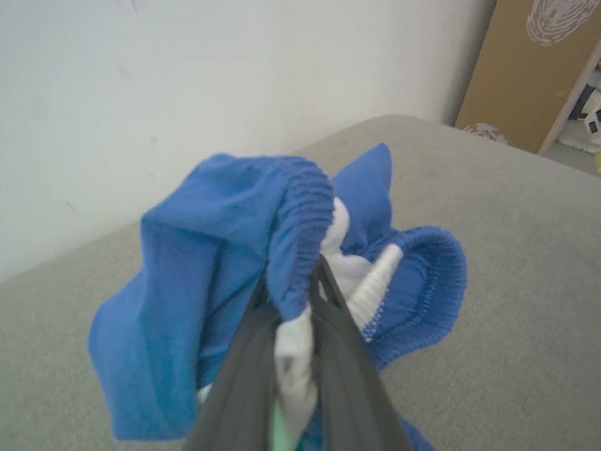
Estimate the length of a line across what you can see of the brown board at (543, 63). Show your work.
Actual span ≈ 26.4 cm
Opposite edges: (483, 43), (586, 78)
Apparent span = √((586 - 483)² + (78 - 43)²) = 109 px
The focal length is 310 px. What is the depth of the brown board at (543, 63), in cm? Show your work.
Depth = focal length × actual span / apparent span = 310 × 26.4 / 109 = 75.1 cm
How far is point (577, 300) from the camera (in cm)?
26.3
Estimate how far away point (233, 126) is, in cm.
47.3
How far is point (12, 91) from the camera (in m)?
0.287
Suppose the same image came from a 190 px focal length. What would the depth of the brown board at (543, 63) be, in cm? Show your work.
Depth = focal length × actual span / apparent span = 190 × 26.4 / 109 = 46.0 cm
